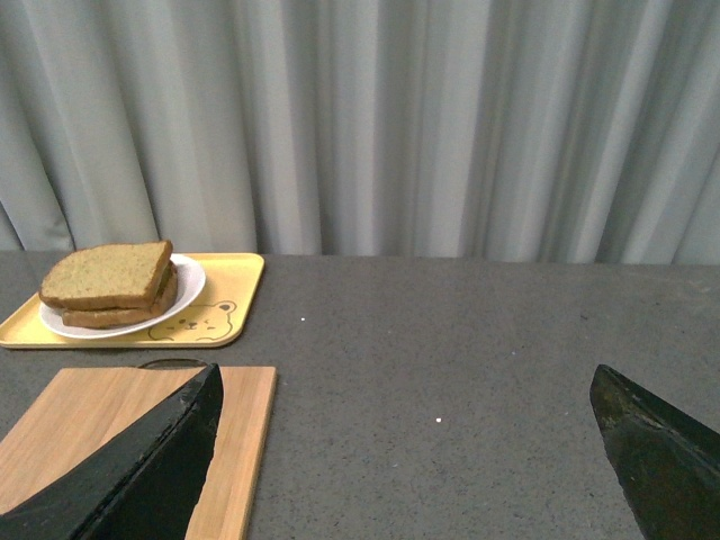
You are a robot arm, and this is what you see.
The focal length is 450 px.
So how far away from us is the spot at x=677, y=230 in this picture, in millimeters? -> 691 mm
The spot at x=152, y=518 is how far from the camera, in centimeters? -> 7 cm
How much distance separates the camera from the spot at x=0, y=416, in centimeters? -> 44 cm
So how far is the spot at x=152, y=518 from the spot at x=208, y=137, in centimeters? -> 64 cm
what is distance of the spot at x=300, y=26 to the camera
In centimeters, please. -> 59 cm
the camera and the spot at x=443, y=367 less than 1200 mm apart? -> yes
